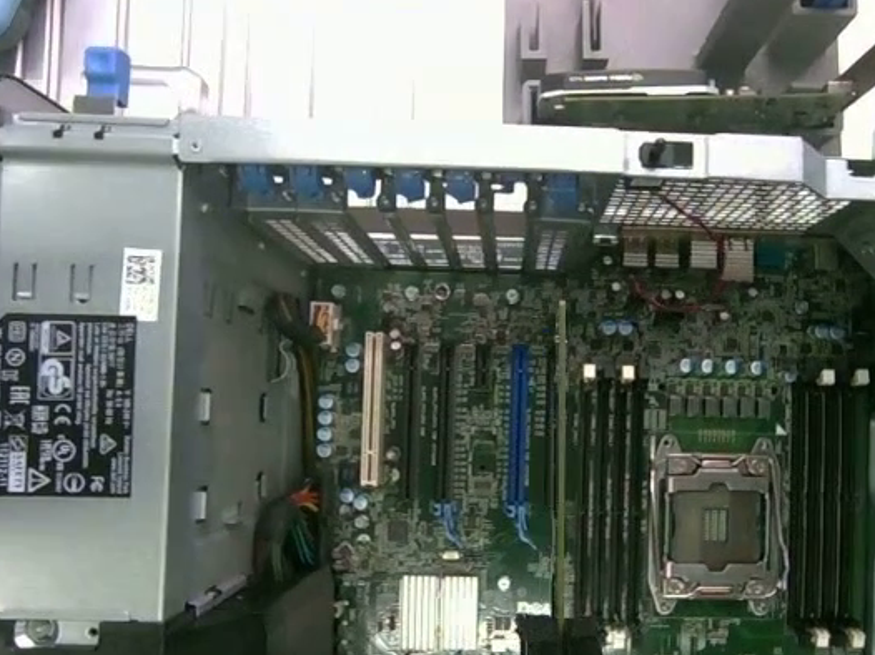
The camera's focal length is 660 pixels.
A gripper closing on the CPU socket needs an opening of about 0.08 m.
